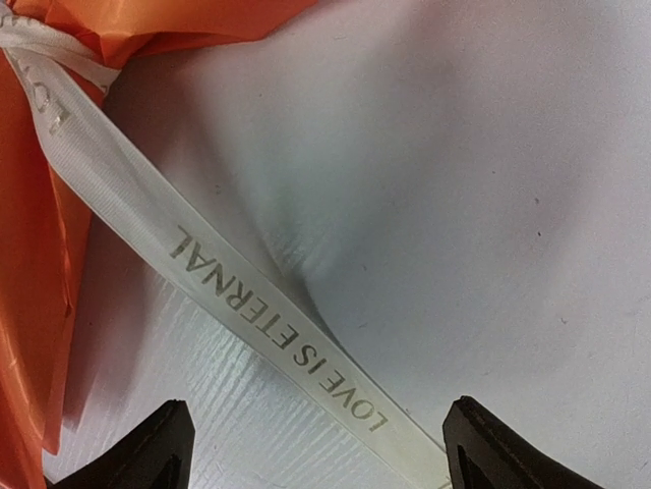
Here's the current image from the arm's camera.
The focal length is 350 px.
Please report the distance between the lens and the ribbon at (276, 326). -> 13.3 cm
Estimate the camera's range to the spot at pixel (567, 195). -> 11.9 cm
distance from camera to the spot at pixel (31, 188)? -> 8.6 cm
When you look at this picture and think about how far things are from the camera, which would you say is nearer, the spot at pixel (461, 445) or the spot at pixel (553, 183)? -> The spot at pixel (461, 445)
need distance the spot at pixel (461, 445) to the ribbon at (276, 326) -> 8.0 cm
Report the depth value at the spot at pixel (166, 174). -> 13.1 cm
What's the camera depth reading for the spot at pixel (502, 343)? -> 12.7 cm
